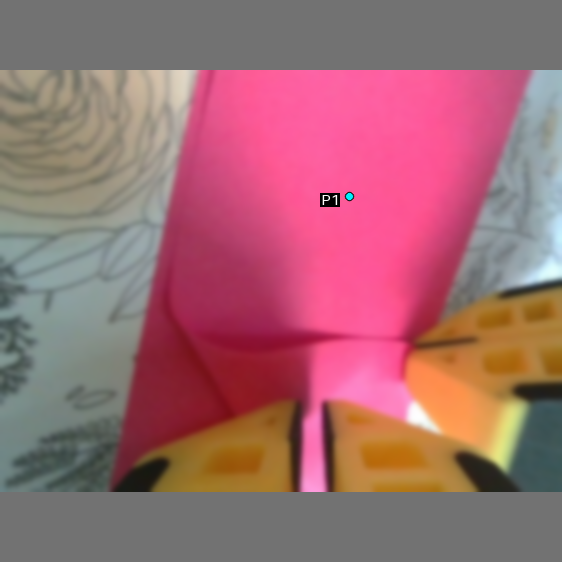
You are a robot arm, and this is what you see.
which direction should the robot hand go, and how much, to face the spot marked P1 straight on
0.9 cm right, 5.2 cm up

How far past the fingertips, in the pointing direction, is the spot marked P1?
approx. 1.7 cm

